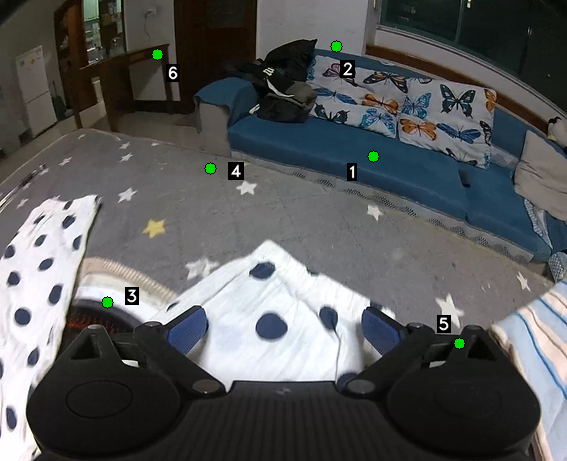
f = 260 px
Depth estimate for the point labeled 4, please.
I'd estimate 30.0 cm.
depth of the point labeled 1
Close to 104.1 cm.
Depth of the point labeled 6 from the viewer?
Around 177.1 cm.
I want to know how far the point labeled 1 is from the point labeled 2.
Around 99.5 cm.
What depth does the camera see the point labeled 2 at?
Estimated at 136.3 cm.
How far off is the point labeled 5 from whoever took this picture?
The camera is 7.0 cm from the point labeled 5.
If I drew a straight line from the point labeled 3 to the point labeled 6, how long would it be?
About 262.2 cm apart.
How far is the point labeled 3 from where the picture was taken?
17.3 cm.
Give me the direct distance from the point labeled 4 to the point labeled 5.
About 30.0 cm.
